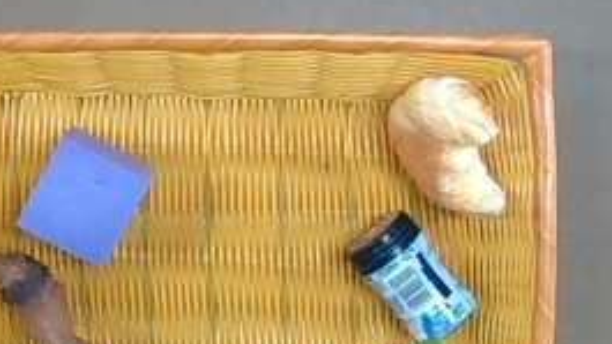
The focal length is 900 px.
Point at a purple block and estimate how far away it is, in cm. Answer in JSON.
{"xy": [93, 185], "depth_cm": 53.5}
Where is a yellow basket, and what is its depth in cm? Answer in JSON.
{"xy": [262, 137], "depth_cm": 59.0}
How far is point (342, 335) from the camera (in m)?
0.610
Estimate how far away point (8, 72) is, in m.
0.546
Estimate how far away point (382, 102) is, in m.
0.582
